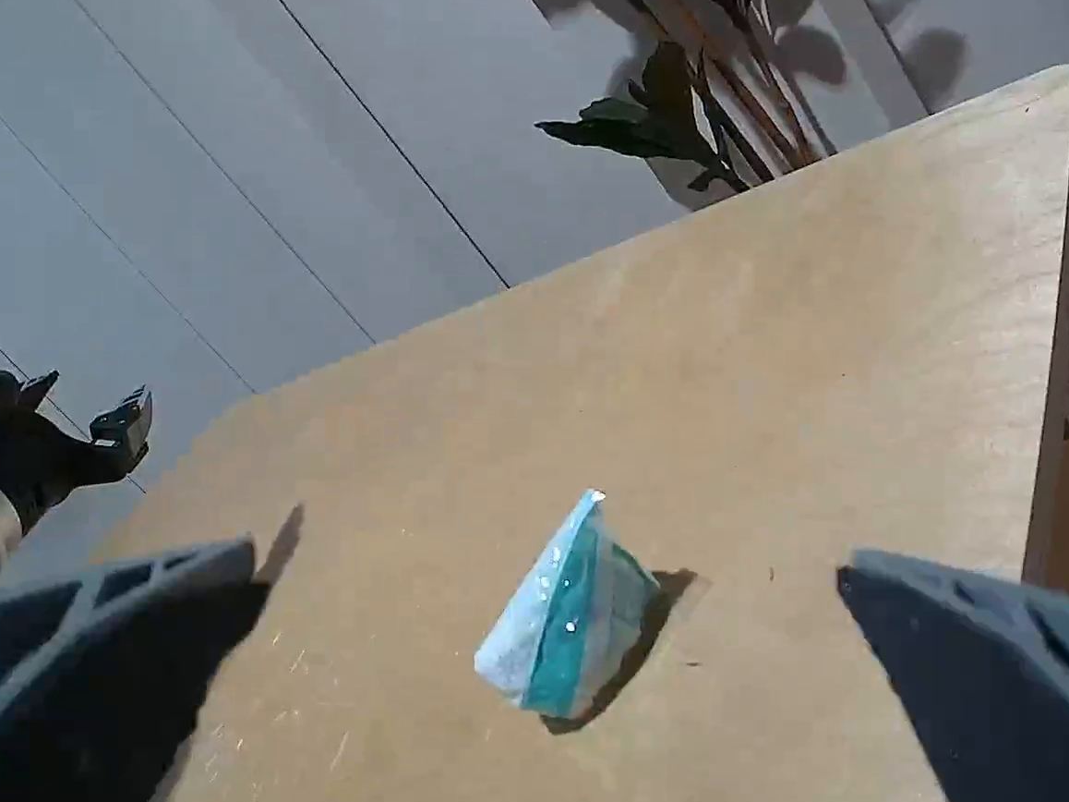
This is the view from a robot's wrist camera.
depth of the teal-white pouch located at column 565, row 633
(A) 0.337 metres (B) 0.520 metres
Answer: A
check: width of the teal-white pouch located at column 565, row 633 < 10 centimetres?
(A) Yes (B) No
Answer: A
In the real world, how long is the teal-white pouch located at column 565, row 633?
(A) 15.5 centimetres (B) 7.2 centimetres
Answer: B
